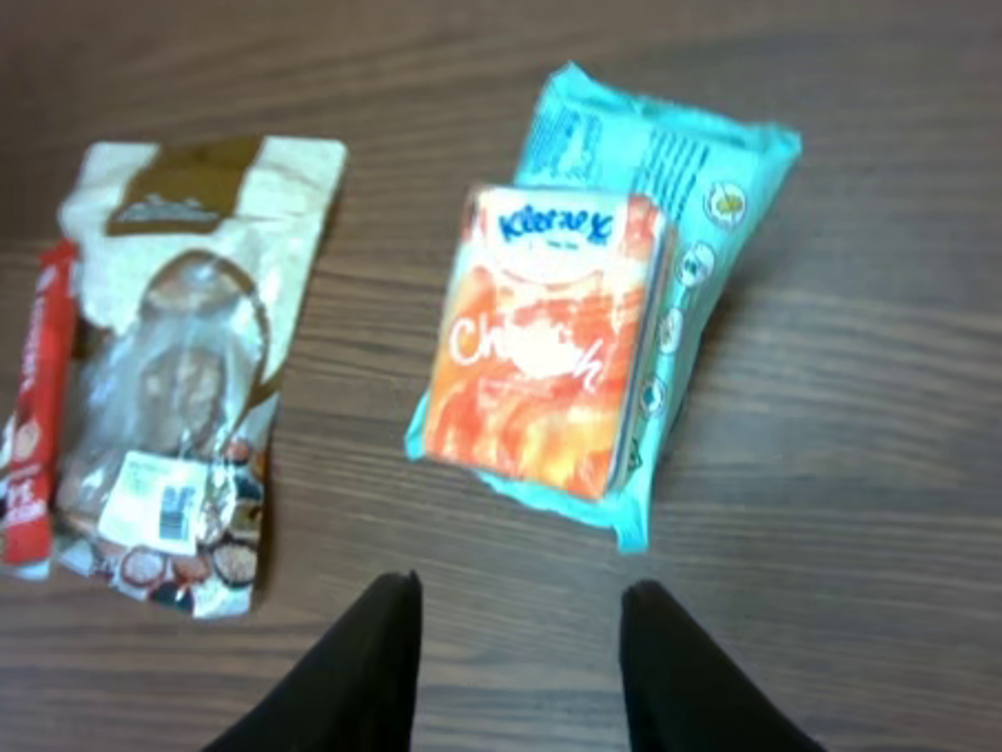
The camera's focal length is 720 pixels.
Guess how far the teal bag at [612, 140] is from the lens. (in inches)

8.1 inches

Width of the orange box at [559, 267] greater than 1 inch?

yep

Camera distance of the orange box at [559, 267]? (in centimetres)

18.1 centimetres

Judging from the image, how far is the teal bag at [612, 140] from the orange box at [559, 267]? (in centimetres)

4.9 centimetres

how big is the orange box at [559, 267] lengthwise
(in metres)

0.074 metres

